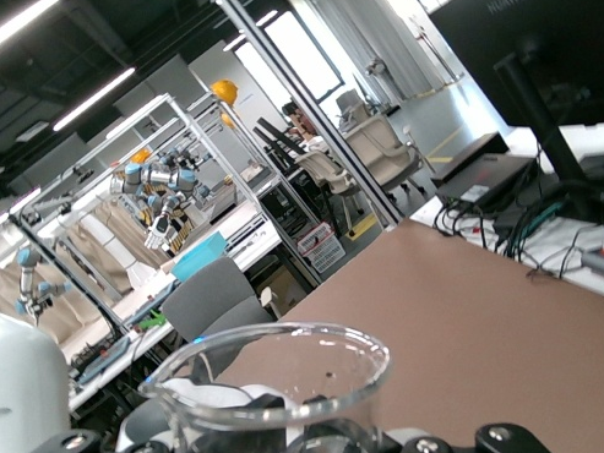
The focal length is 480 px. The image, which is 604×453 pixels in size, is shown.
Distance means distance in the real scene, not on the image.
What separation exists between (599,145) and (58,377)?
1.10 metres

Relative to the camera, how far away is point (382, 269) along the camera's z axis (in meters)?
1.24

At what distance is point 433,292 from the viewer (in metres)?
0.98

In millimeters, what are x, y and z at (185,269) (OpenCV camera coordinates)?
(-670, 251, 2783)

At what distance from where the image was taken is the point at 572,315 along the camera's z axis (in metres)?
0.66

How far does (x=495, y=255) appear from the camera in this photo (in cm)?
92.9

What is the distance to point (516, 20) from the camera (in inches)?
30.29

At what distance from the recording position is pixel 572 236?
0.82m

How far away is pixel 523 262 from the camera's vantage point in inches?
33.97

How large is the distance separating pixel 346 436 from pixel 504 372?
64.7 cm

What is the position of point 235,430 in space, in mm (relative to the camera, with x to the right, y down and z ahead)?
(-14, 44, 102)

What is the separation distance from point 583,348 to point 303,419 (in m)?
0.64

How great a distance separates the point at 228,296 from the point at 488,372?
5.611ft

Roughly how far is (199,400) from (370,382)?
0.05 metres

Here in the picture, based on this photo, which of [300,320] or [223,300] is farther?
[223,300]

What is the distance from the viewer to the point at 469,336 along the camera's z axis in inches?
30.83

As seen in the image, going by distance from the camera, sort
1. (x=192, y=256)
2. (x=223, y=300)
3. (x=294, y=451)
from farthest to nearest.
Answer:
(x=192, y=256) > (x=223, y=300) > (x=294, y=451)

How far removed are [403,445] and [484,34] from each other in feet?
2.97

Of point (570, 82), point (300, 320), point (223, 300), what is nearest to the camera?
point (570, 82)

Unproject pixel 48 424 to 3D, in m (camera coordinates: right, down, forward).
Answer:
(-0.266, 0.208, 0.508)

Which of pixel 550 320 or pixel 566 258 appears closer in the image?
pixel 550 320

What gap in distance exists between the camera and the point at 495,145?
1.32m

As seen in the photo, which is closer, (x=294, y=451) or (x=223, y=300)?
(x=294, y=451)
